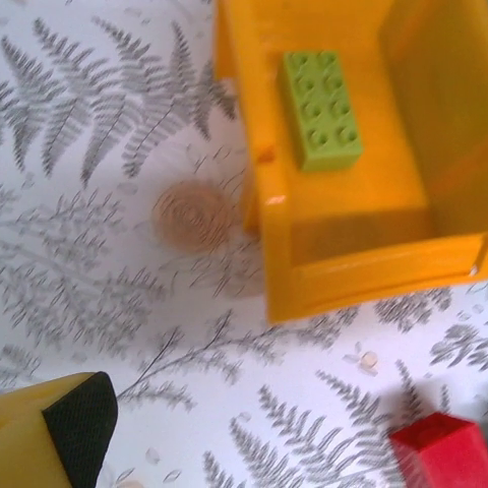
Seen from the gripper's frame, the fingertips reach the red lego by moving 6.3 centimetres right, 8.2 centimetres down and 4.4 centimetres forward.
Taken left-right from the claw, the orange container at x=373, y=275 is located 3.2 centimetres right.
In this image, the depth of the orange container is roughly 17.4 centimetres.
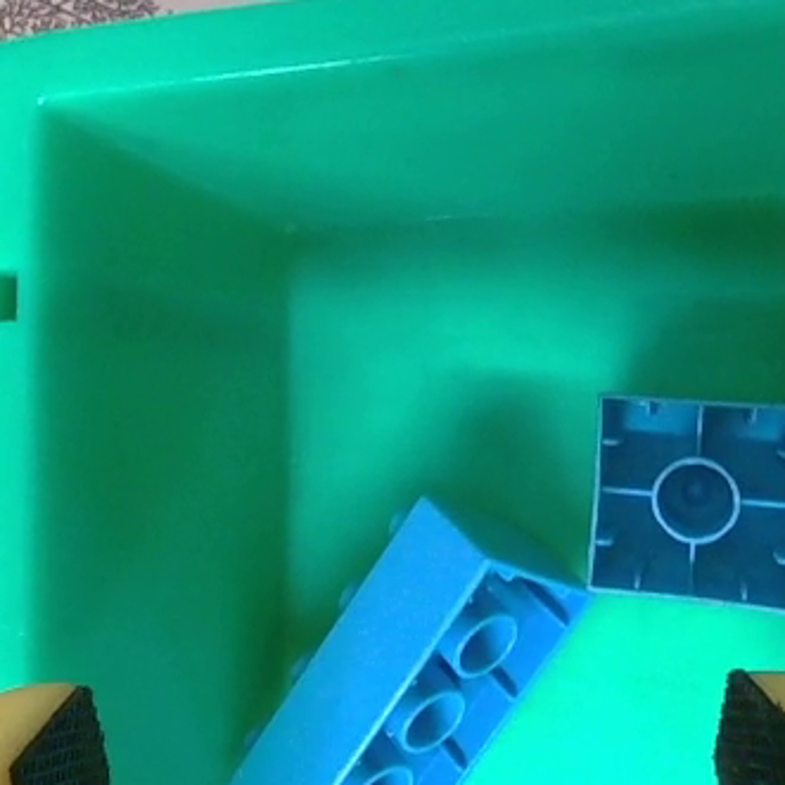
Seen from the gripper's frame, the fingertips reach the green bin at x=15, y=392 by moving 5.1 centimetres left, 1.9 centimetres up and 3.8 centimetres forward.
